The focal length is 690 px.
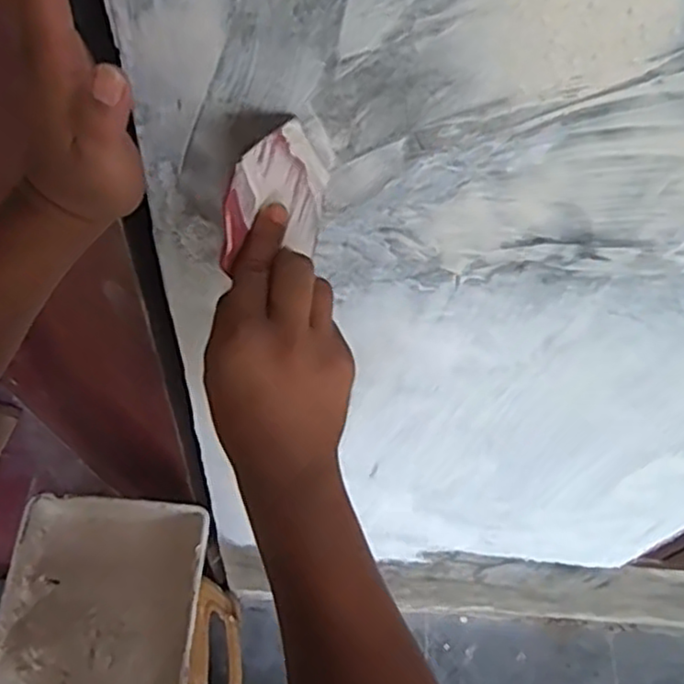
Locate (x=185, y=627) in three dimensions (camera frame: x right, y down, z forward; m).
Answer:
(-0.216, 0.396, 0.938)

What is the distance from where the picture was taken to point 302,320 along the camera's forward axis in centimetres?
35.5

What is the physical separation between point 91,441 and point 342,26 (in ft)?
3.71

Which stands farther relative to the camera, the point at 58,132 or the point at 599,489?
the point at 599,489

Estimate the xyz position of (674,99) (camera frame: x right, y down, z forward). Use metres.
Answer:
(0.182, -0.133, 0.397)

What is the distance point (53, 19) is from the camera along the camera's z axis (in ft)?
1.06

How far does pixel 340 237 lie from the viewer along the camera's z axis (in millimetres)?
501

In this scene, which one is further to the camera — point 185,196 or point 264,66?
point 185,196

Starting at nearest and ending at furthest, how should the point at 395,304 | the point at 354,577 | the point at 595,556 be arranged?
the point at 354,577 → the point at 395,304 → the point at 595,556

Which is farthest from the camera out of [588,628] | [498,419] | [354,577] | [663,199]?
[588,628]

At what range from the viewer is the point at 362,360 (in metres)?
0.63

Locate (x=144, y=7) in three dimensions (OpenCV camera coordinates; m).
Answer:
(-0.104, -0.175, 0.367)

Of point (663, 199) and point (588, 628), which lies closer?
point (663, 199)

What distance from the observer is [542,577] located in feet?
3.87

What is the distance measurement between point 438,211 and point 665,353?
0.26 metres

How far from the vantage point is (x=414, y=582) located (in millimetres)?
1272

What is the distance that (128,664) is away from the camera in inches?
36.41

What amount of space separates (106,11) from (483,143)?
224 millimetres

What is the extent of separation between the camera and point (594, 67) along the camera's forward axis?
0.38m

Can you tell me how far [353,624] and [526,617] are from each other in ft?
3.97

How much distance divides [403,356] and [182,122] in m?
0.29

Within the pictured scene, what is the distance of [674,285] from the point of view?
526 millimetres

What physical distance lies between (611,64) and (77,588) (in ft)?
3.12
